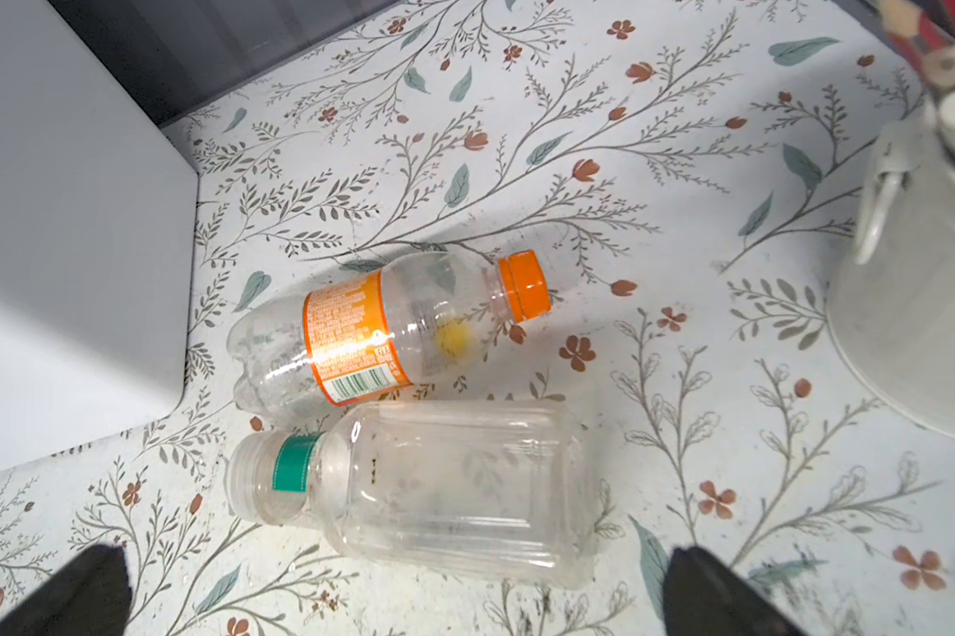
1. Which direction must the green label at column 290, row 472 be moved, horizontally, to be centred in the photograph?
right
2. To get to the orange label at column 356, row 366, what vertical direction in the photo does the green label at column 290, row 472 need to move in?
up
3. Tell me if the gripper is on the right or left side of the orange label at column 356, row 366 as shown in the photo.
right
